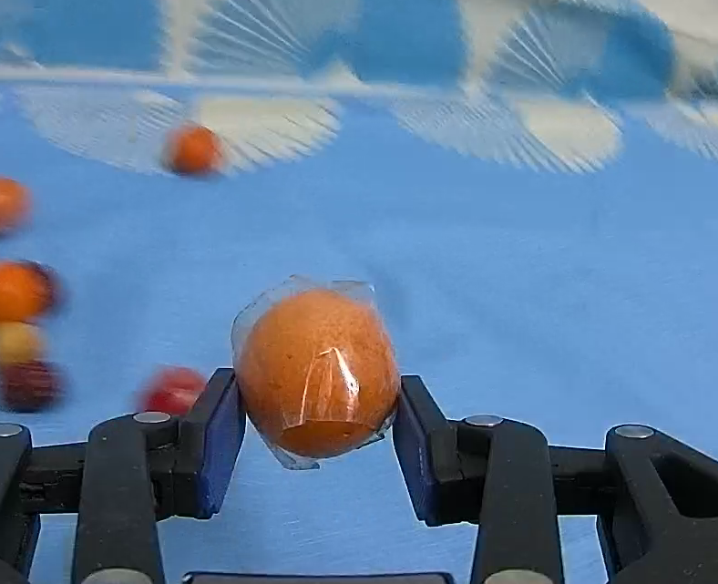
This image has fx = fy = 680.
(1) What's the camera depth reading for the spot at pixel 458,114? No need to be exact.
Solution: Somewhere near 0.61 metres.
(2) What's the camera depth reading for the spot at pixel 232,211? No need to be exact.
Solution: Somewhere near 0.42 metres.
(3) What's the camera depth reading for the spot at pixel 443,473? No need to be exact.
Solution: Somewhere near 0.10 metres.
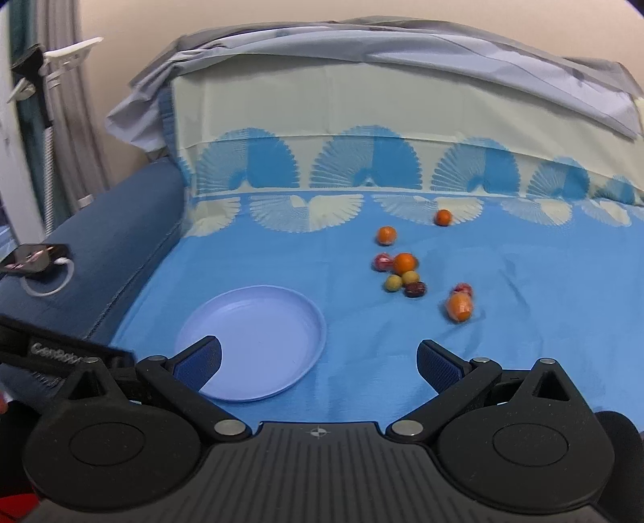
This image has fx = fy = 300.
(4) What's the camera depth reading for the spot at pixel 418,237? No need to be exact.
Solution: Somewhere near 0.56 metres.
(5) What's the camera depth reading for the spot at pixel 547,274? No need to be exact.
Solution: Somewhere near 0.43 metres.
(6) What's the camera depth reading for the spot at pixel 364,277? No need to be exact.
Solution: Somewhere near 0.48 metres.
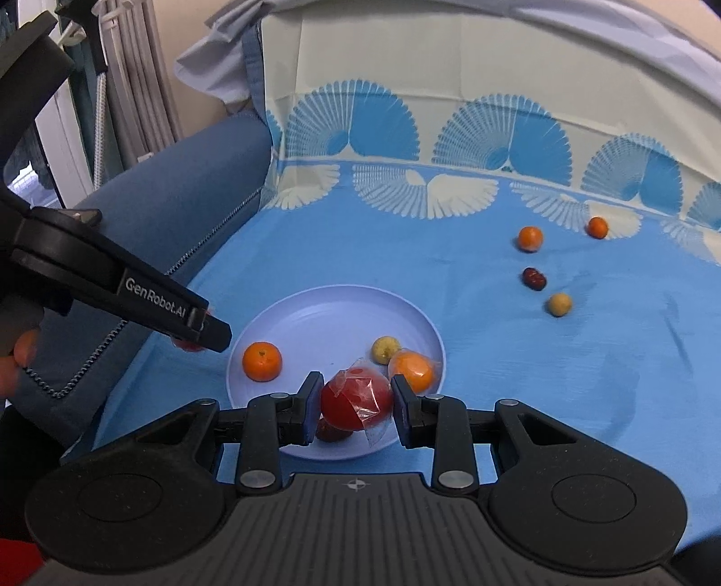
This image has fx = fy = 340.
(7) What's the camera depth reading for the spot at pixel 613,316? No need to be exact.
Solution: Somewhere near 0.31 metres.
(8) What's the camera depth reading for the spot at pixel 360,111? No need to be exact.
Solution: Somewhere near 0.56 metres.
(9) What's the camera depth reading for the spot at pixel 262,302? No need to be exact.
Solution: Somewhere near 0.40 metres.
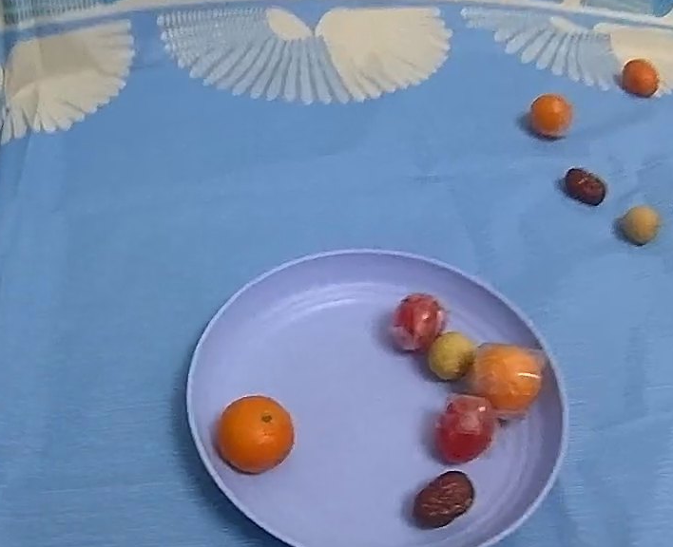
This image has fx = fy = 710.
(10) What's the camera depth reading for the spot at pixel 490,173? No need to be exact.
Solution: Somewhere near 0.53 metres.
(11) What's the camera depth reading for the spot at pixel 148,44? No need to be exact.
Solution: Somewhere near 0.63 metres.
(12) What's the camera depth reading for the spot at pixel 217,150? No need to be exact.
Solution: Somewhere near 0.54 metres.
